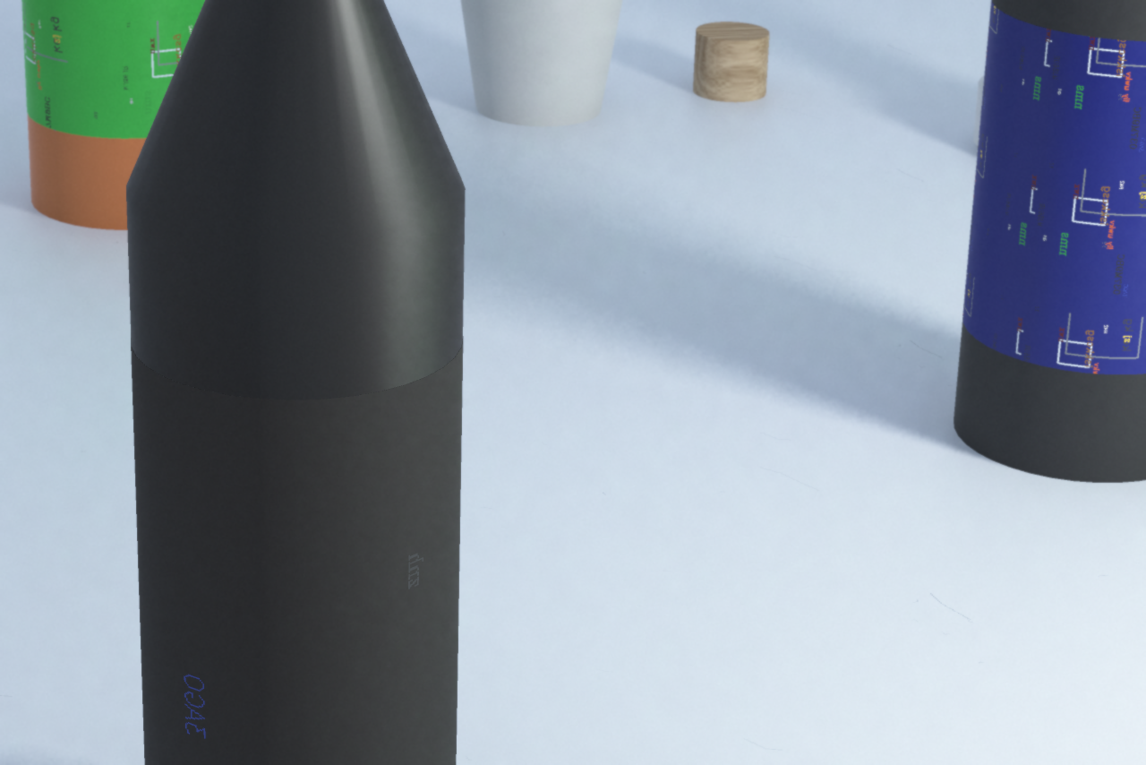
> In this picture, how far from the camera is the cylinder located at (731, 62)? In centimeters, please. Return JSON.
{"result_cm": 134.0}
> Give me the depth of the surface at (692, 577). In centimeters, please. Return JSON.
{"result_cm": 85.9}
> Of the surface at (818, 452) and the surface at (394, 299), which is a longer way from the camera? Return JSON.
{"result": "surface at (818, 452)"}
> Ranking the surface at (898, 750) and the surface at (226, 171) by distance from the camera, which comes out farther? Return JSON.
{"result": "surface at (898, 750)"}
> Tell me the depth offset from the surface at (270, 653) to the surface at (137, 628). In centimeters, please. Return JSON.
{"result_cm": 19.7}
